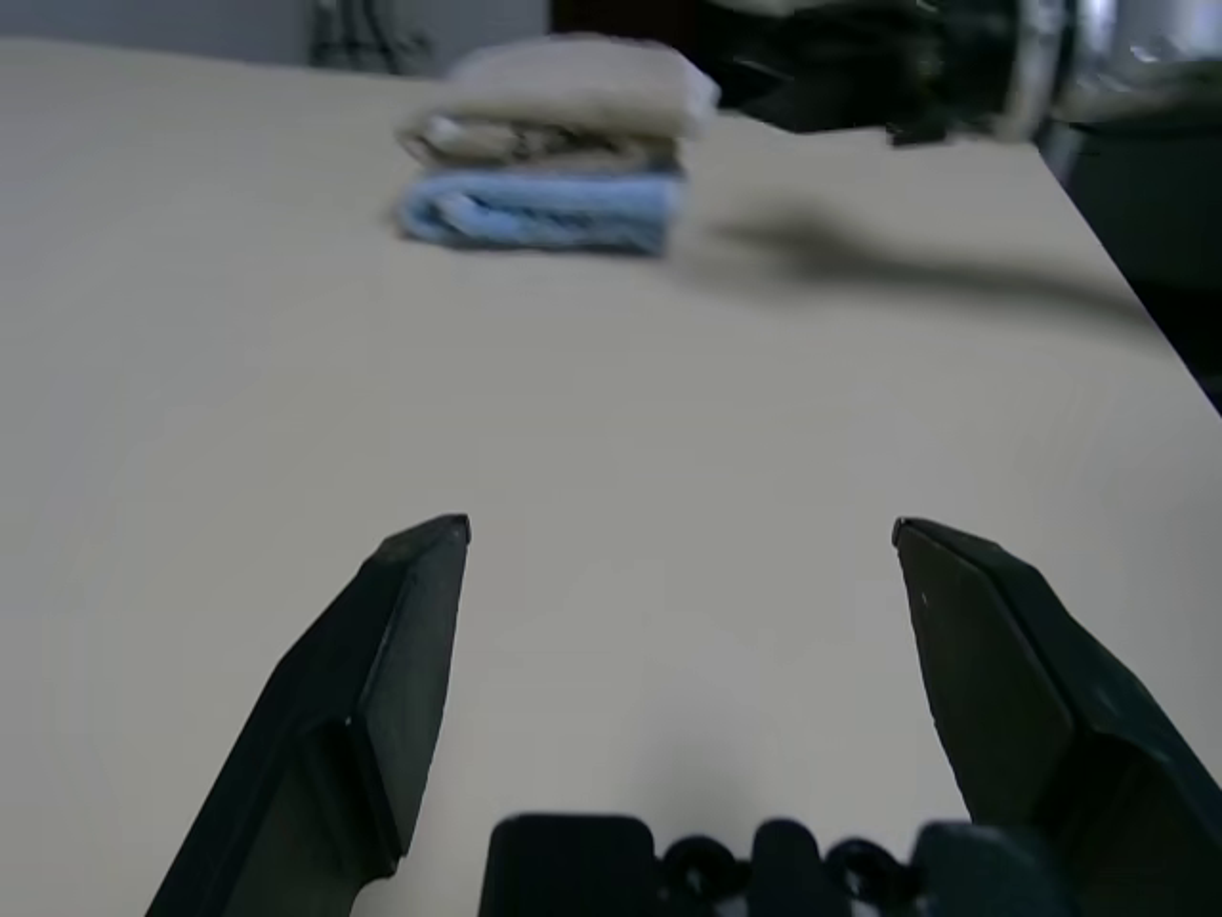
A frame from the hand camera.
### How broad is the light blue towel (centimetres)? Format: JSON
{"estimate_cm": 4.2}

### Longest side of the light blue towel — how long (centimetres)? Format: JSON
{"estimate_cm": 15.8}

